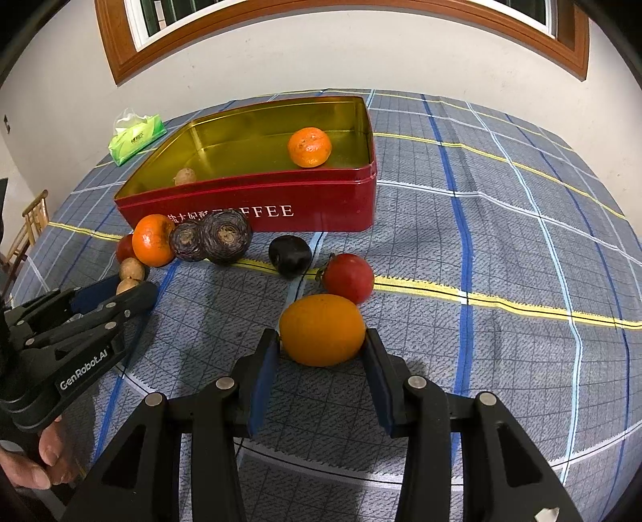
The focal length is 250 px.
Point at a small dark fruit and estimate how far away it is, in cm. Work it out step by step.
Position in the image: (291, 254)
Edge pixels: (280, 236), (300, 274)
Size in pixels = √((300 - 280)² + (274 - 236)²) = 43 px
Physical size ≈ 2.6 cm
Distance = focal length · physical size / size in pixels = 250 · 2.6 / 43 = 15.1 cm
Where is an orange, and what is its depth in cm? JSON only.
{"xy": [322, 329], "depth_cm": 10.3}
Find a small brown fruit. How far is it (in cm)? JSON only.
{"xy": [132, 269], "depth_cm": 15.1}
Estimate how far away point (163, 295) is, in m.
0.157
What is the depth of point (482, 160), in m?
0.225
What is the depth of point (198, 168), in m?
0.262
